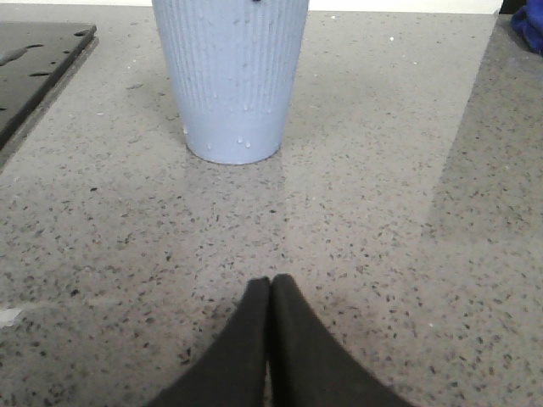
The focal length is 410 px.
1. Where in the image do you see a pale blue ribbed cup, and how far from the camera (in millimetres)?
(232,75), 190 millimetres
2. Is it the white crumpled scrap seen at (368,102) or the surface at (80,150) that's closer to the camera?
I'd need a view that shows the white crumpled scrap, and this one doesn't.
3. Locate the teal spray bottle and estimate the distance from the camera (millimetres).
This photo doesn't show any teal spray bottle.
